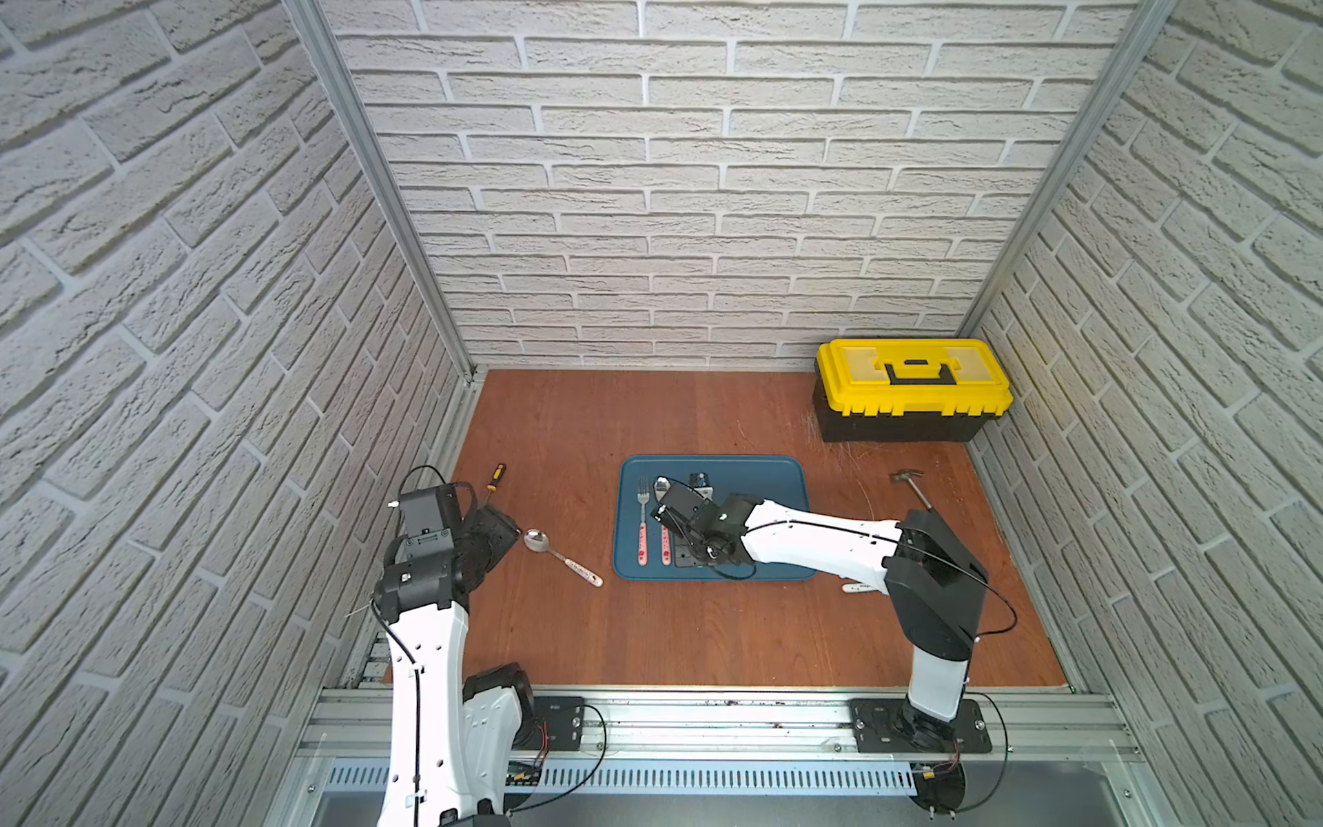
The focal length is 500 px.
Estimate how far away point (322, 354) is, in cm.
76.2
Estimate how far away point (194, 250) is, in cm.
55.3
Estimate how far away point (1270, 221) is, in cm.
56.4
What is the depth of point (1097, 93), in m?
0.78
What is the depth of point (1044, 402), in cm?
92.4
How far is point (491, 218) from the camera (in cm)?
96.2
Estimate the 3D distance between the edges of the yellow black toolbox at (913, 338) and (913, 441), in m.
0.22
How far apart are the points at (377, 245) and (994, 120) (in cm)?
108.8
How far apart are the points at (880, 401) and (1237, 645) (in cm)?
55.8
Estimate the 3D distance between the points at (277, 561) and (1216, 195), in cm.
131.2
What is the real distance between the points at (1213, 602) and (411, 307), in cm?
136.5
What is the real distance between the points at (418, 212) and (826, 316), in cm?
87.2
